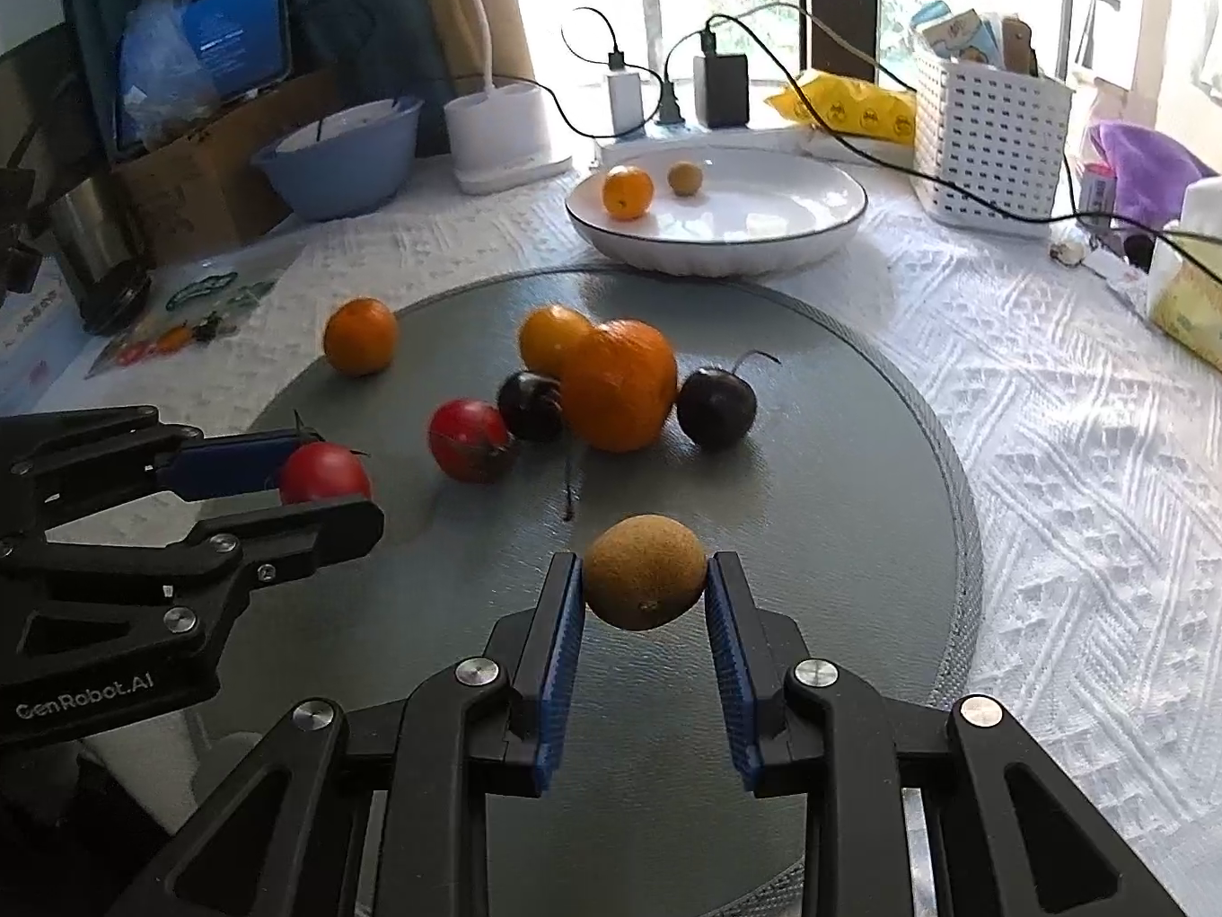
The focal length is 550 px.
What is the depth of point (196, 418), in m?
0.241
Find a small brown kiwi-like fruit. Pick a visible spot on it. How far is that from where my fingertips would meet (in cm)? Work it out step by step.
Where the fingertips would meet: at (647, 575), depth ≈ 12.9 cm
Small brown kiwi-like fruit: at (644, 573), depth ≈ 11.0 cm
Ahead = object depth − fingertip depth = 11.0 − 12.9 = -1.9 cm
Right of the fingertips ≈ -0.1 cm
Down from the fingertips ≈ -0.6 cm
Total distance = √(ahead² + right² + down²) = √((-1.9)² + (-0.1)² + (-0.6)²) = 2.0 cm
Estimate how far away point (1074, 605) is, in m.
0.131
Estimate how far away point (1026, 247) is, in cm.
28.8
